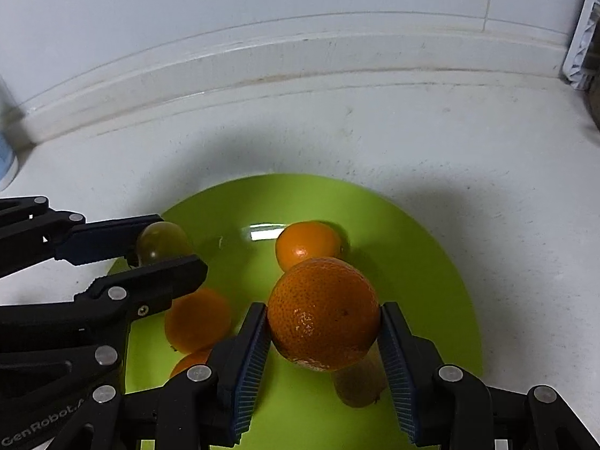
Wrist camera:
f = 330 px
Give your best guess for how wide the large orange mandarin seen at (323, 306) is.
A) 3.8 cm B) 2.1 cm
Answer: A
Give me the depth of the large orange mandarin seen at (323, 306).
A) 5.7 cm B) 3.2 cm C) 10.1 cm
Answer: C
